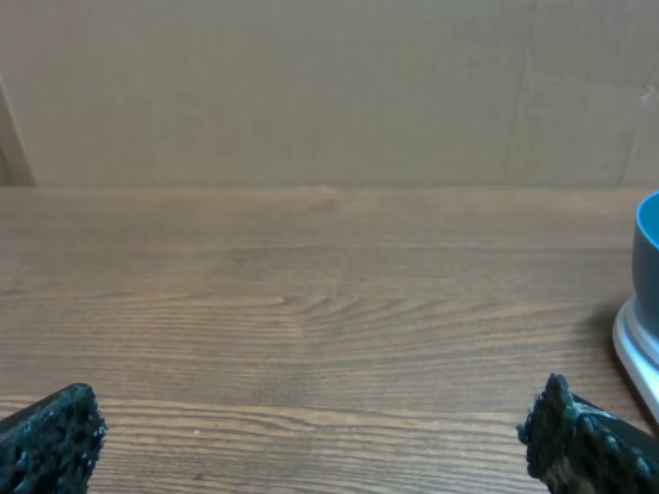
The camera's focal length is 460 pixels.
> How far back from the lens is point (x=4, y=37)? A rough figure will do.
about 56 centimetres
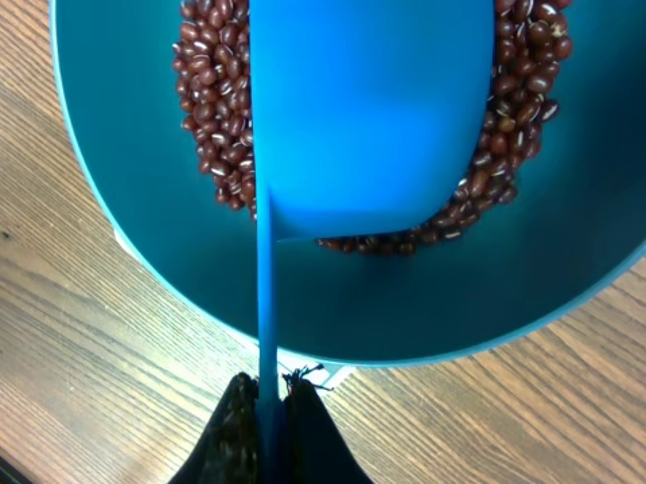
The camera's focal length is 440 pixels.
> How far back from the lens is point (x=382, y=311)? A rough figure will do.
about 14 centimetres
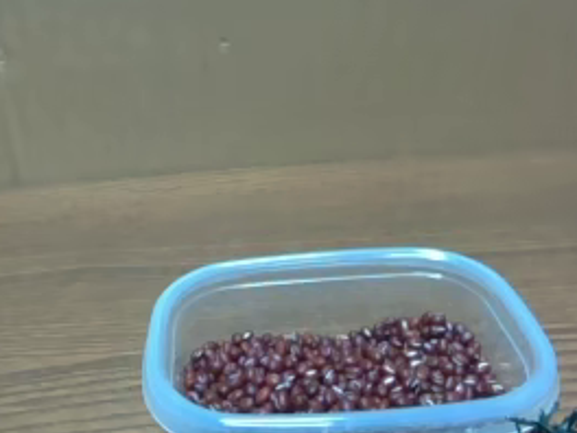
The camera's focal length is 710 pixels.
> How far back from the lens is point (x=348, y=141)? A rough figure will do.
about 63 centimetres
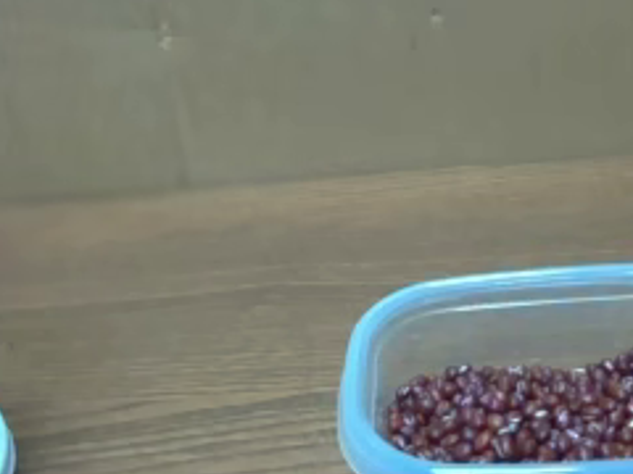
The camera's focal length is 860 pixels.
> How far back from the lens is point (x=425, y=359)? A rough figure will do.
about 35 centimetres
